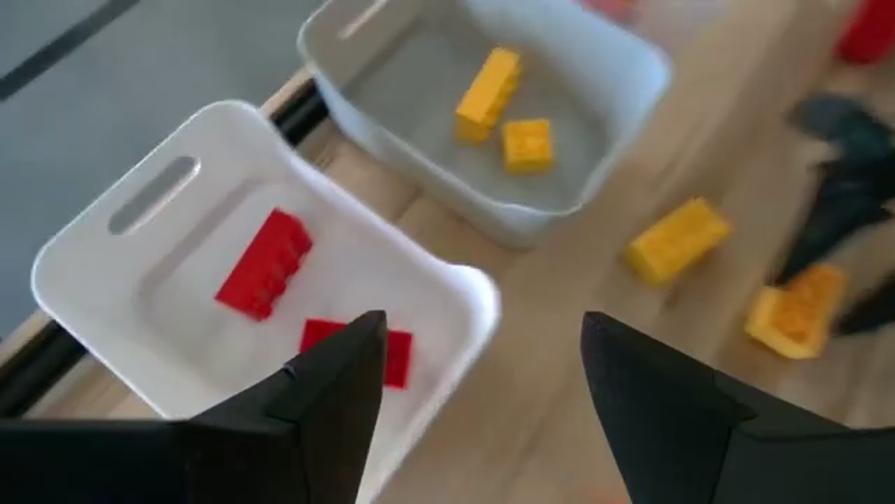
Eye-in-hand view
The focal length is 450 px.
If the photo were rotated 180 degrees, would the yellow block at (485, 98) be to the left or right of the yellow brick at (691, 230)?
right

To push the red block at (253, 287) off the nearer of the photo's left and right edges, which side of it do I poke, right or left?
right

If a rail moved the gripper sideways until it reached the yellow brick at (691, 230), would it carry the gripper left or right in the camera image?
right

Camera's view: is rightward or leftward the way to push the yellow block at (485, 98) so it ends up touching the red block at (253, 287)?
leftward

Treating the picture as a map oriented with south at the top, which is further south: the yellow block at (485, 98) or the red block at (253, 287)?
the yellow block

